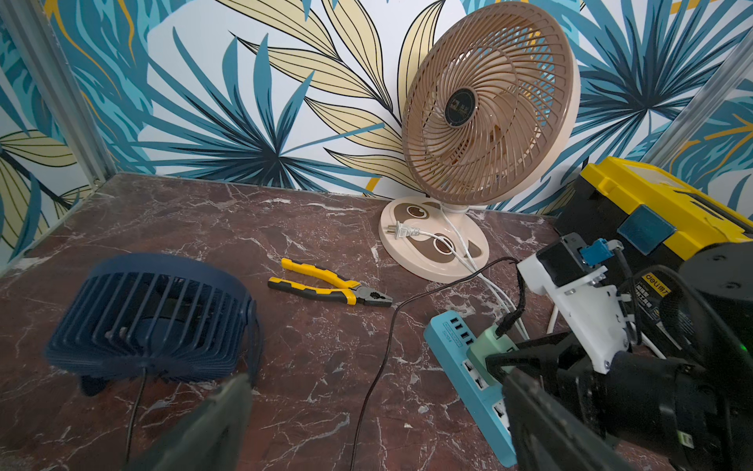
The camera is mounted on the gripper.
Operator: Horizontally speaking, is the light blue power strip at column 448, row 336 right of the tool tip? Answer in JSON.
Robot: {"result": true}
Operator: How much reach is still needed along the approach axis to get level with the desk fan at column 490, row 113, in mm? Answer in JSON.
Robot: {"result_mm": 301}
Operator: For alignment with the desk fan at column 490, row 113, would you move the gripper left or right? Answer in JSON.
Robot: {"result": "right"}
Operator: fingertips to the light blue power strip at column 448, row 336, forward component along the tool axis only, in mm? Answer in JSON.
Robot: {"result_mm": 187}
